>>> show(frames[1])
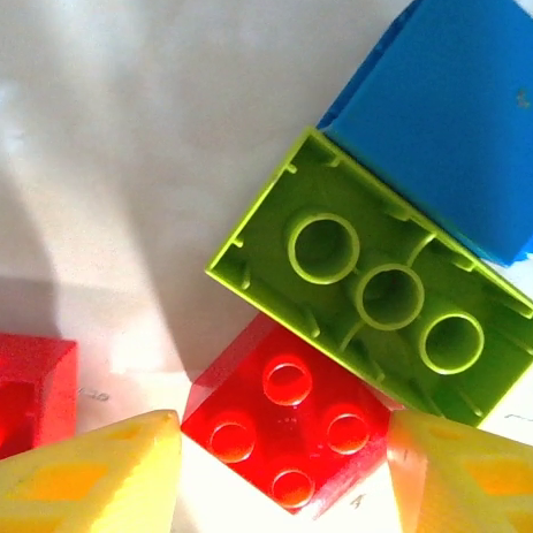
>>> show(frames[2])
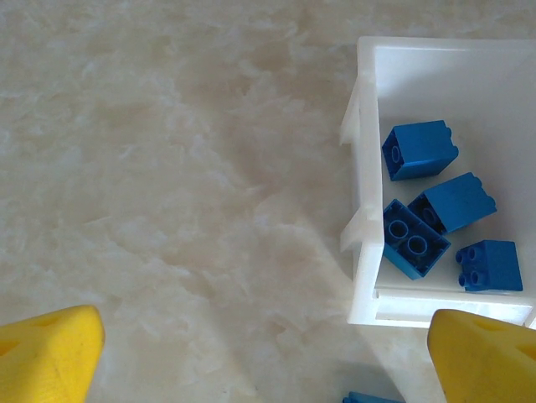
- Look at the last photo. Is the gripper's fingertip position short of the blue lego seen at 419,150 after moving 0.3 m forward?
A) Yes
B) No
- B
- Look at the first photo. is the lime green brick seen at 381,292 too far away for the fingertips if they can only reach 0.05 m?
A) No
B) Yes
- A
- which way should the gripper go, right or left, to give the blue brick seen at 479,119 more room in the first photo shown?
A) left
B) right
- A
